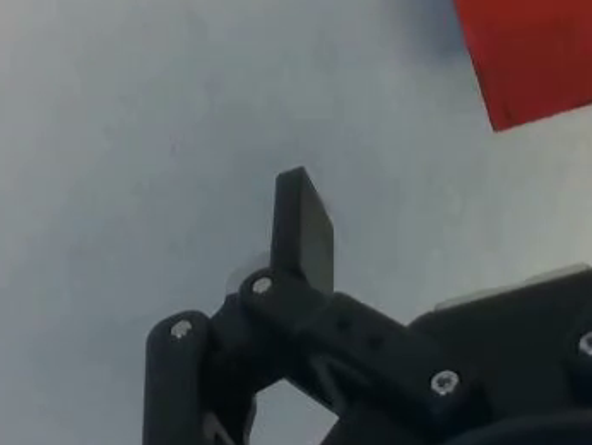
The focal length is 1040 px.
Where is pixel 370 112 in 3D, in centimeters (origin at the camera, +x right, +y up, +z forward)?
(2.5, 3.8, 35.6)

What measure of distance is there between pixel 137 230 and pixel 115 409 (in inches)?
4.07

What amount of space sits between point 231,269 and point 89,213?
57mm

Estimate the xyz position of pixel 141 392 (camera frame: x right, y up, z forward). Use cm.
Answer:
(-6.7, -7.4, 45.2)

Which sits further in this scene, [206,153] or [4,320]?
[4,320]

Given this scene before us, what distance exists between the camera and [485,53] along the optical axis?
278 mm

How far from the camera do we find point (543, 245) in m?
0.387

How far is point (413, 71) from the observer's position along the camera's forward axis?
0.345 m

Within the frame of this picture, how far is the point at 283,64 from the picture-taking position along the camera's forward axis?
347 millimetres

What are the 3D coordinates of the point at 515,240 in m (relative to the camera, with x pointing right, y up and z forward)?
(0.083, -0.007, 0.387)

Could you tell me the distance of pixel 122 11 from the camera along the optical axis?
340 mm

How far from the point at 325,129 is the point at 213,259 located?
75mm

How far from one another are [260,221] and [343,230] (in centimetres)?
3.1

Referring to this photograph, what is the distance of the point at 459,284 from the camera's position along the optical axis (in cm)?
40.2

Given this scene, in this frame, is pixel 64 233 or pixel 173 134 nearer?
pixel 173 134

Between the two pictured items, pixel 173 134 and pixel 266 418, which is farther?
pixel 266 418

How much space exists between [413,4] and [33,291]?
19.1 cm

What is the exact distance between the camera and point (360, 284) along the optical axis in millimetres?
405

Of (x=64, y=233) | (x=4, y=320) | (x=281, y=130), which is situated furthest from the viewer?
(x=4, y=320)

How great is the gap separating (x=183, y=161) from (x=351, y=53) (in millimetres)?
74

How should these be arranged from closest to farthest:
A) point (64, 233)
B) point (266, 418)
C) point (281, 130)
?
point (281, 130) < point (64, 233) < point (266, 418)

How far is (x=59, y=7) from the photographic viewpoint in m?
0.340

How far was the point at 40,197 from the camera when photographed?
388 mm
